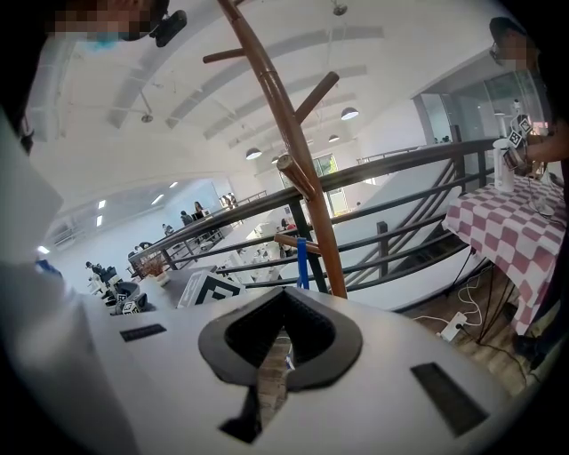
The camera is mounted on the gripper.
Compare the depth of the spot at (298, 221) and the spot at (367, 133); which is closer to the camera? the spot at (298, 221)
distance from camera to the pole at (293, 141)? 0.17 m
